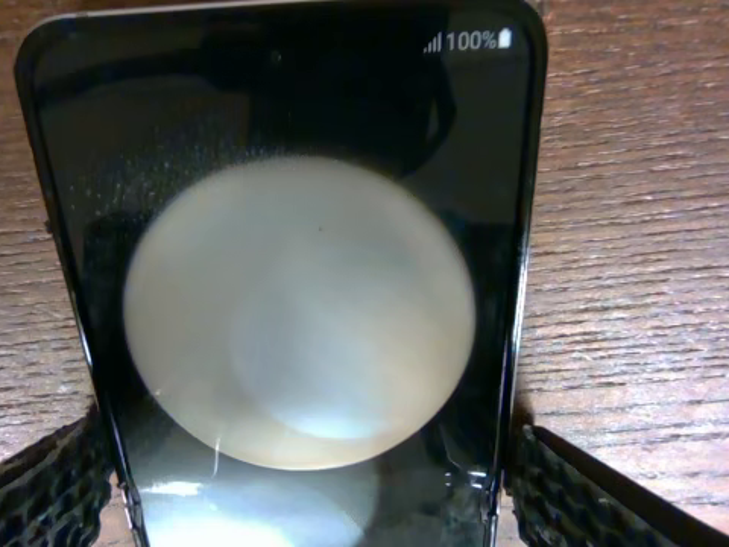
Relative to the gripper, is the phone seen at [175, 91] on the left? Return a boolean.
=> true
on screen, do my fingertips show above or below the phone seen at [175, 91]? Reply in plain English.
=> In the photo, the fingertips are below the phone seen at [175, 91].
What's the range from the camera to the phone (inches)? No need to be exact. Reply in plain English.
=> That's 3 in.
